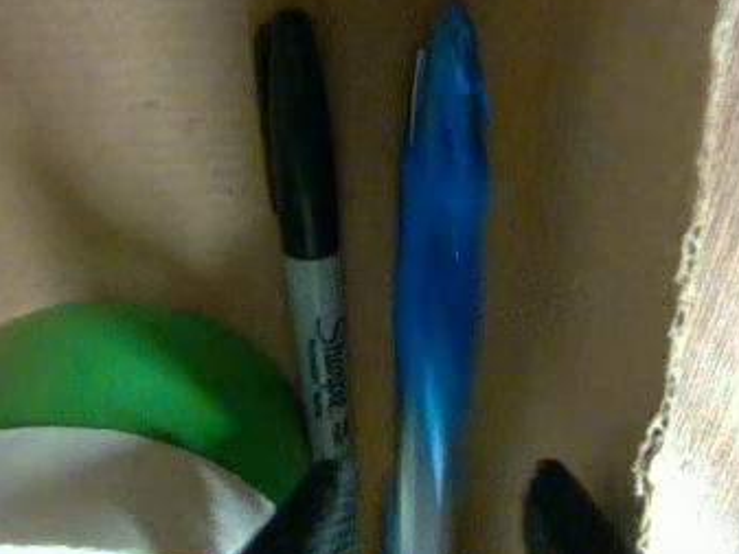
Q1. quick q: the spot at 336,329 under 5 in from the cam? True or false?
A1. false

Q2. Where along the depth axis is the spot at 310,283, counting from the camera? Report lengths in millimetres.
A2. That's 164 mm.

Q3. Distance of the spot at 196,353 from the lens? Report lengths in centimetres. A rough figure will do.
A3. Roughly 16 cm from the viewpoint.

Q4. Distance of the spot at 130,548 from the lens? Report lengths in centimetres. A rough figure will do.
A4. 11 cm from the camera.

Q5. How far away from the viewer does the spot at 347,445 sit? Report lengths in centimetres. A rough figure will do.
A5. Roughly 19 cm from the viewpoint.

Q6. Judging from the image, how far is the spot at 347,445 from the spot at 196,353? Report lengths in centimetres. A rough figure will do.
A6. It's about 5 cm.

